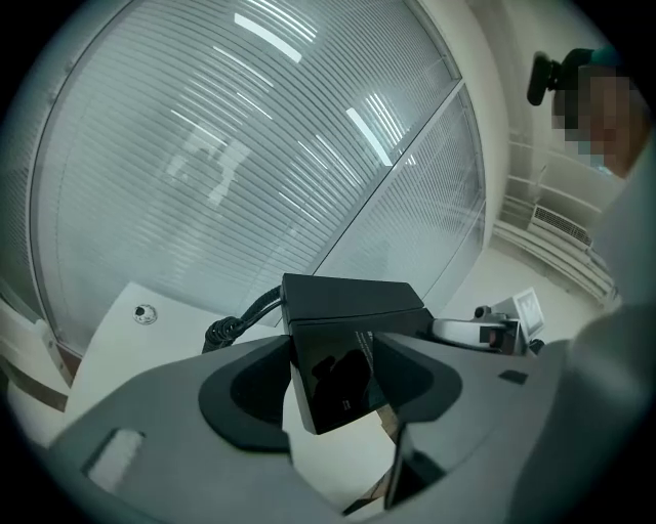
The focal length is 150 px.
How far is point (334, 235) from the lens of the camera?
0.537 m

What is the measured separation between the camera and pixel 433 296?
1312 mm

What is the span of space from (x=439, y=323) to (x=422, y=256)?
894mm

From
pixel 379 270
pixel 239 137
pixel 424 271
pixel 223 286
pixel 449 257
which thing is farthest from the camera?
pixel 449 257

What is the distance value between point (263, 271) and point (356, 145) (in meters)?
0.506

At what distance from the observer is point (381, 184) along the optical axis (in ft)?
1.604

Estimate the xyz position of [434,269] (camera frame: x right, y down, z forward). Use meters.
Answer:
(0.810, 0.061, 1.059)

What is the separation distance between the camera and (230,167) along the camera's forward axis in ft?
1.017

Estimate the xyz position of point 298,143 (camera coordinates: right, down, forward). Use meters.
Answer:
(-0.081, -0.320, 0.354)

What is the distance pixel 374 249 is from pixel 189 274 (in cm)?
69.3

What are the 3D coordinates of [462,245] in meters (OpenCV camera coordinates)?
(1.250, -0.156, 1.177)

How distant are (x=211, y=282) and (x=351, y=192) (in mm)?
542

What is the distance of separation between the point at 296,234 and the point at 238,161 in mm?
267

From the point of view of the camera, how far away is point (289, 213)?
0.439 meters

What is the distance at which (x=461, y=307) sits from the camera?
1724 mm

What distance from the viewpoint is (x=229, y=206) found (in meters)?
0.353

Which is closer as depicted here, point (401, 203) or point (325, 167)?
point (325, 167)

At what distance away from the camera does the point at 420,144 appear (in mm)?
500

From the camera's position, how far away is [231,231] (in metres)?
0.385

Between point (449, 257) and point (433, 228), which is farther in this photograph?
point (449, 257)

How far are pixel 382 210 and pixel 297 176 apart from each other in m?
0.353

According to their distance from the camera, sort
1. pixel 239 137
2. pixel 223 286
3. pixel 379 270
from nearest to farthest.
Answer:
pixel 239 137
pixel 223 286
pixel 379 270

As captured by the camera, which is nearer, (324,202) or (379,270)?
(324,202)
